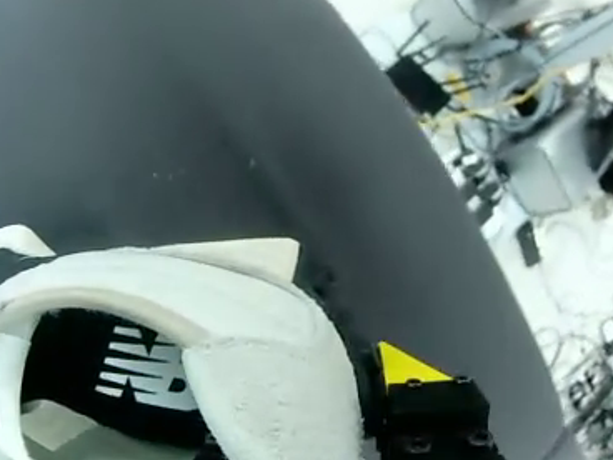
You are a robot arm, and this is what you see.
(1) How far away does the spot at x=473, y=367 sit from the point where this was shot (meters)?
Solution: It's 0.27 m away.
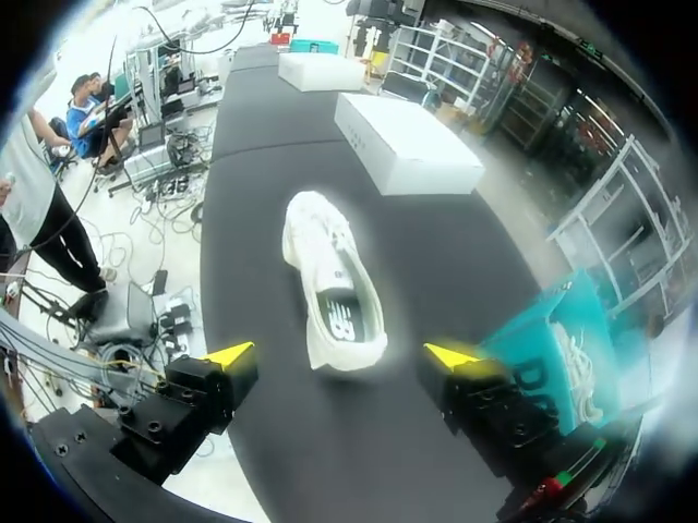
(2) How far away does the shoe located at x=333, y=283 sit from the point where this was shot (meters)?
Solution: It's 0.26 m away.
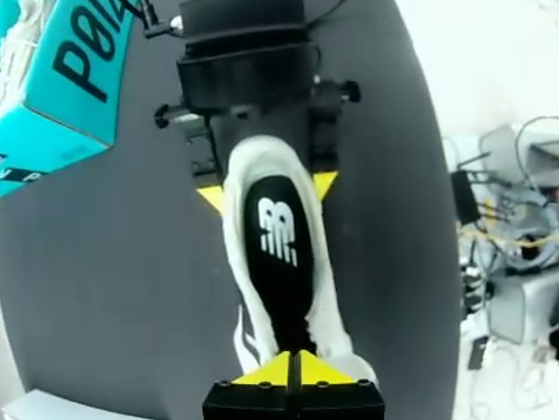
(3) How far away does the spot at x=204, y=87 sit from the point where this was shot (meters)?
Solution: It's 0.13 m away.
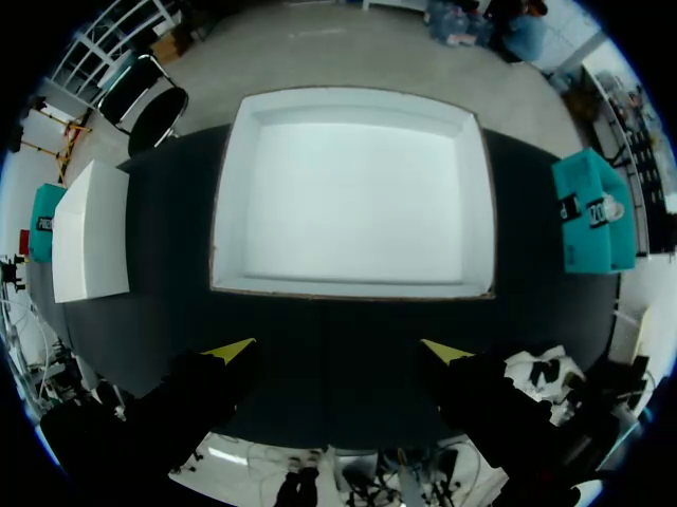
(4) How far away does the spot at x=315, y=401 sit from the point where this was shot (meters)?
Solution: It's 0.35 m away.
